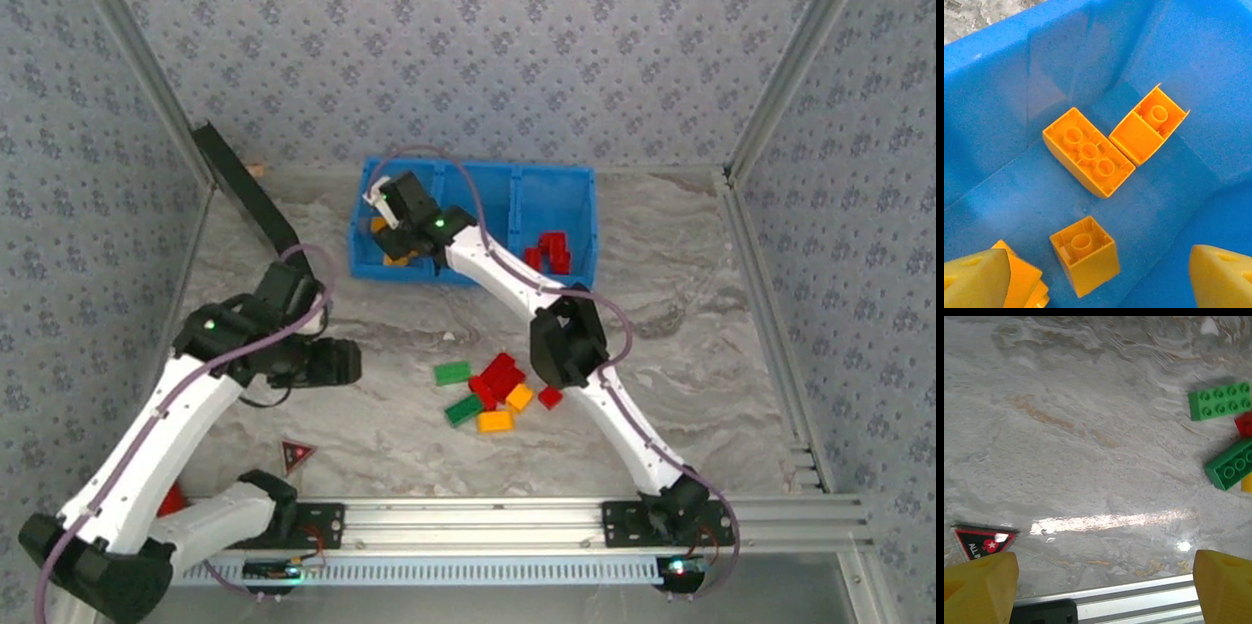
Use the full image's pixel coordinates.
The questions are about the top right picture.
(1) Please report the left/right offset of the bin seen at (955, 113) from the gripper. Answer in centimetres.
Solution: 5.8 to the left
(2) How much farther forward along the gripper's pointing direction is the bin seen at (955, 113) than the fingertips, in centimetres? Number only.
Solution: 3.3
